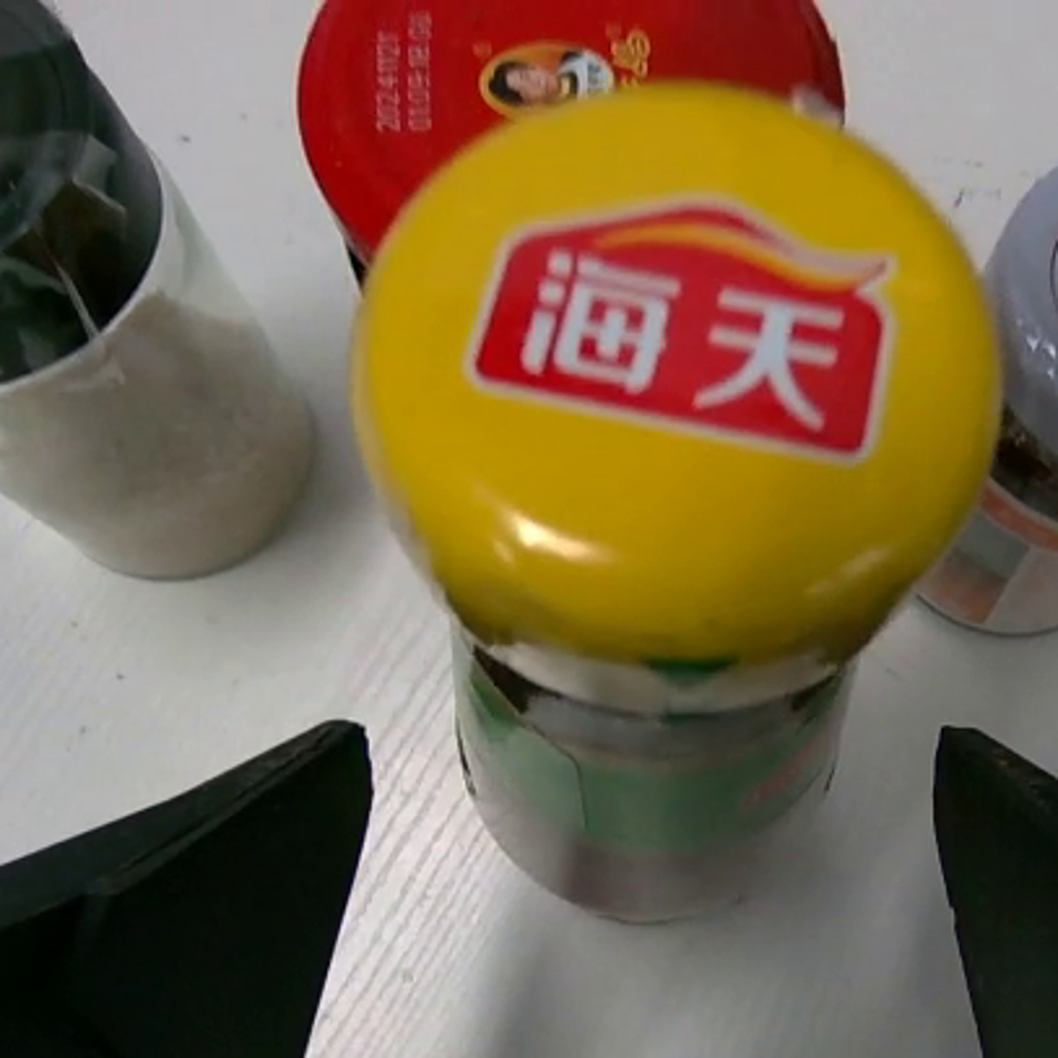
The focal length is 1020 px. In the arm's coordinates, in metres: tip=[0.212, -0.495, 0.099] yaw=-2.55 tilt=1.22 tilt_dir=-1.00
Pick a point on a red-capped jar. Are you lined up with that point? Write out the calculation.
Red-capped jar: at (404, 79)
Where the gripper would land, going straight down: (645, 748)
Gap right in the picture: about -0.031 m
Gap up in the picture: about 0.067 m
Picture right, in the arm's axes = (cos(yaw), sin(yaw)) = (cos(-2.55), sin(-2.55)) = (-0.830, -0.558)
Picture up, in the arm's axes = (-sin(yaw), cos(yaw)) = (0.558, -0.830)
Move = gap right * picture right + gap up * picture up = -0.031 * (-0.830, -0.558) + 0.067 * (0.558, -0.830) = (0.063, -0.038) m
Goal = tip + move = (0.212, -0.495) + (0.063, -0.038) = (0.275, -0.533) m
Distance to move = sqrt(0.063^2 + (-0.038)^2) = 0.074 m
Lined up (within 0.02 m)? 0.074 >= 0.02, so no
